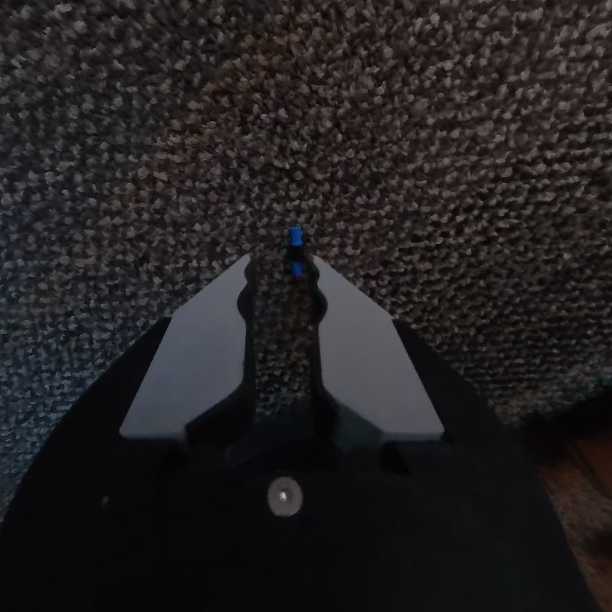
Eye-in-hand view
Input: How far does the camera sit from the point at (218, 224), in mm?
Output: I'd estimate 141 mm.
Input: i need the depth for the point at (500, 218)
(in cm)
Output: Roughly 15.3 cm.
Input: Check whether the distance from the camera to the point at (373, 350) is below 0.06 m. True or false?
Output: false
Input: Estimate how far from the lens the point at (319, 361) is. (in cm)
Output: 8.1 cm or so.
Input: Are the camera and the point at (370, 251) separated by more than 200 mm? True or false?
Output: false
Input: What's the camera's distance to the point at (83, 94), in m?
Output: It's 0.110 m away.
